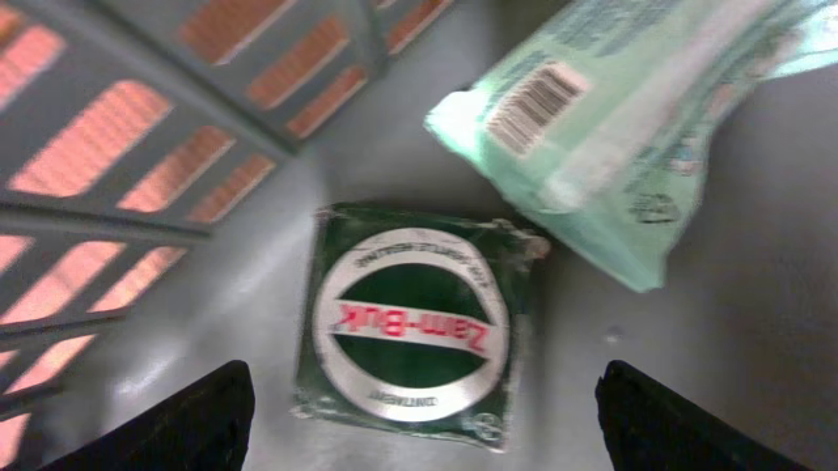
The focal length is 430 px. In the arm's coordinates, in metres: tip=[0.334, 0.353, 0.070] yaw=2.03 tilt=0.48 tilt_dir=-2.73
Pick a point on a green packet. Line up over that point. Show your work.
Green packet: at (414, 338)
Going straight down, the gripper lands at: (416, 356)
Offset right in the image ≈ 0.000 m
Offset up in the image ≈ 0.006 m
Image right, in the arm's axes = (cos(yaw), sin(yaw)) = (cos(2.03), sin(2.03)) = (-0.443, 0.896)
Image up, in the arm's axes = (-sin(yaw), cos(yaw)) = (-0.896, -0.443)
Move = offset right × image right + offset up × image up = 0.000 × (-0.443, 0.896) + 0.006 × (-0.896, -0.443) = (-0.005, -0.003) m
New position = tip + move = (0.334, 0.353) + (-0.005, -0.003) = (0.329, 0.350) m
Distance to move = √((-0.005)² + (-0.003)²) = 0.006 m
Lined up already (within 0.02 m)? 0.006 < 0.02, so yes
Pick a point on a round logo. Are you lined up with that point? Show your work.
Round logo: at (390, 326)
Going straight down, the gripper lands at: (416, 356)
Offset right in the image ≈ -0.007 m
Offset up in the image ≈ 0.009 m
Image right, in the arm's axes = (cos(yaw), sin(yaw)) = (cos(2.03), sin(2.03)) = (-0.443, 0.896)
Image up, in the arm's axes = (-sin(yaw), cos(yaw)) = (-0.896, -0.443)
Move = offset right × image right + offset up × image up = -0.007 × (-0.443, 0.896) + 0.009 × (-0.896, -0.443) = (-0.005, -0.010) m
New position = tip + move = (0.334, 0.353) + (-0.005, -0.010) = (0.329, 0.343) m
Distance to move = √((-0.005)² + (-0.010)²) = 0.011 m
Lined up (within 0.02 m)? 0.011 < 0.02, so yes
